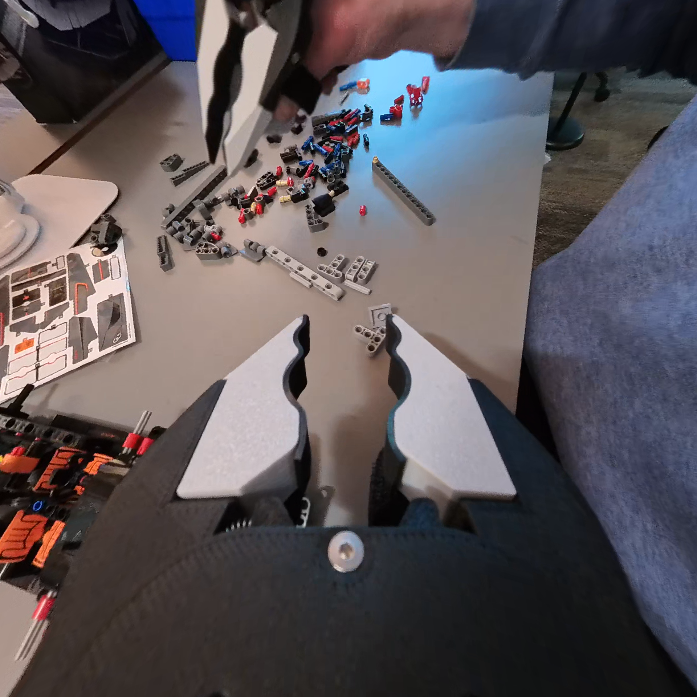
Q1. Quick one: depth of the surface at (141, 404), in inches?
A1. 8.4

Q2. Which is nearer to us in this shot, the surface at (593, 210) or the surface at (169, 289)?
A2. surface at (169, 289)

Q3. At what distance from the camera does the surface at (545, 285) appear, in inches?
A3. 8.8

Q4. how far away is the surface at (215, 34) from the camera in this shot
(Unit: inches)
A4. 8.2

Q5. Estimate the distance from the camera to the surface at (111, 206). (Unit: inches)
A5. 12.9

